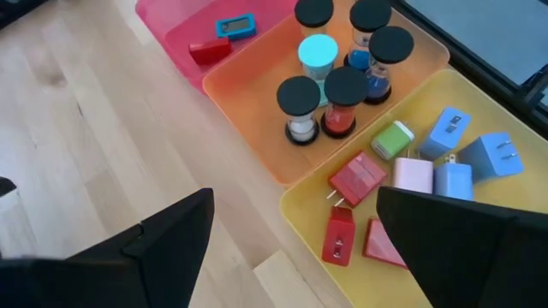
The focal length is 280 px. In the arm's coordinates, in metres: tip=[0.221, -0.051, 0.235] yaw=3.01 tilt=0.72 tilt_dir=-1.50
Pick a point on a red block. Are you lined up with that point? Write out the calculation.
Red block: pixel (208, 51)
Spot straight below the gripper: (315, 235)
Offset right in the image ~ -0.148 m
Offset up in the image ~ 0.267 m
Image right, in the arm's axes = (cos(yaw), sin(yaw)) = (cos(3.01), sin(3.01)) = (-0.991, 0.131)
Image up, in the arm's axes = (-sin(yaw), cos(yaw)) = (-0.131, -0.991)
Move = offset right * image right + offset up * image up = -0.148 * (-0.991, 0.131) + 0.267 * (-0.131, -0.991) = (0.112, -0.284) m
Goal = tip + move = (0.221, -0.051) + (0.112, -0.284) = (0.333, -0.335) m
Distance to move = sqrt(0.112**2 + (-0.284)**2) = 0.305 m
Lined up (within 0.02 m)? 0.305 >= 0.02, so no
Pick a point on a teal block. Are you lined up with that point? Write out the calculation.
Teal block: pixel (235, 25)
Spot straight below the gripper: (315, 235)
Offset right in the image ~ -0.114 m
Offset up in the image ~ 0.326 m
Image right, in the arm's axes = (cos(yaw), sin(yaw)) = (cos(3.01), sin(3.01)) = (-0.991, 0.131)
Image up, in the arm's axes = (-sin(yaw), cos(yaw)) = (-0.131, -0.991)
Move = offset right * image right + offset up * image up = -0.114 * (-0.991, 0.131) + 0.326 * (-0.131, -0.991) = (0.070, -0.338) m
Goal = tip + move = (0.221, -0.051) + (0.070, -0.338) = (0.291, -0.389) m
Distance to move = sqrt(0.070**2 + (-0.338)**2) = 0.345 m
Lined up (within 0.02 m)? 0.345 >= 0.02, so no
